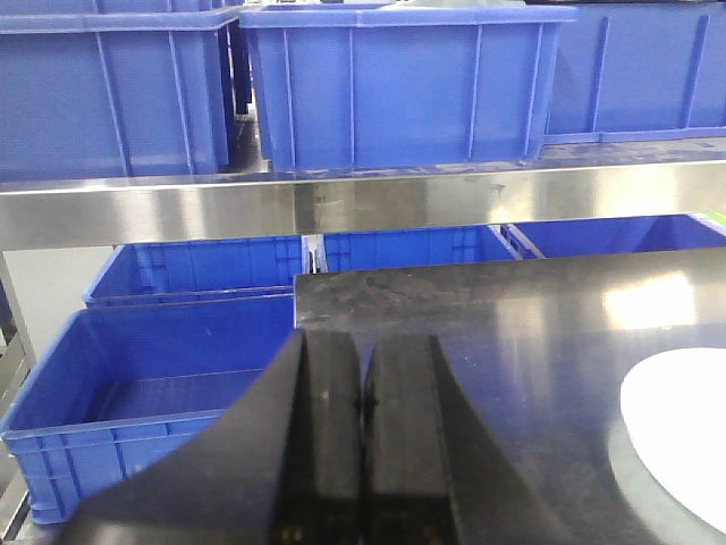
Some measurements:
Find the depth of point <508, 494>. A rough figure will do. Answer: 70 millimetres.
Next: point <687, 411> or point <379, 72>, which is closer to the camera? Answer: Point <687, 411>.
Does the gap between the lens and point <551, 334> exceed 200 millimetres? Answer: Yep.
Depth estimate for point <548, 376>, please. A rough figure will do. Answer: 435 millimetres.
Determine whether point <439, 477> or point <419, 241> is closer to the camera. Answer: Point <439, 477>.
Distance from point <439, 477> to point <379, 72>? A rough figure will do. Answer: 575 millimetres.
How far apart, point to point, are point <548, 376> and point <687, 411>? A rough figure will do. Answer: 94 millimetres.
